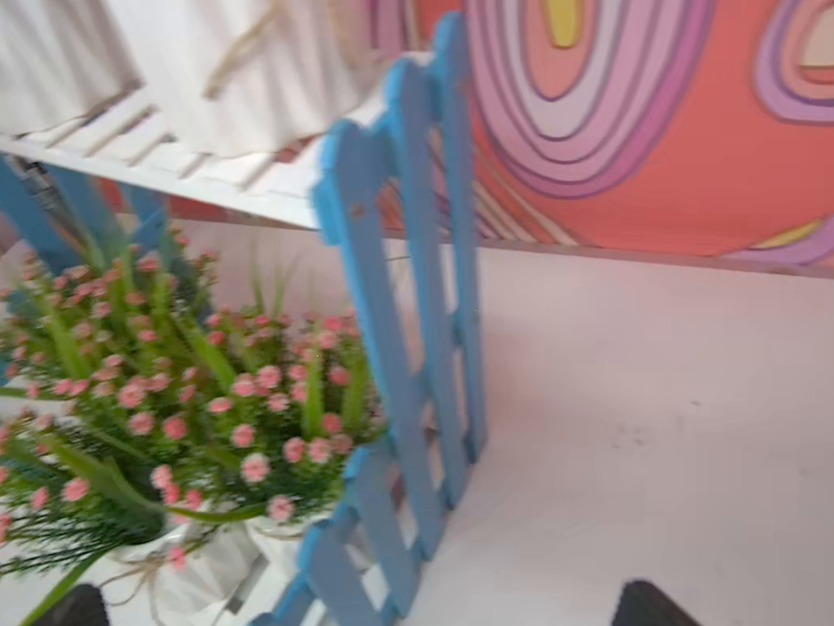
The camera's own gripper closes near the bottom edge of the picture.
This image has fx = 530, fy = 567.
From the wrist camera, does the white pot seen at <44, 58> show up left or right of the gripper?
left

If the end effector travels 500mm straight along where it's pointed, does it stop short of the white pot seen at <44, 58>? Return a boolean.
false

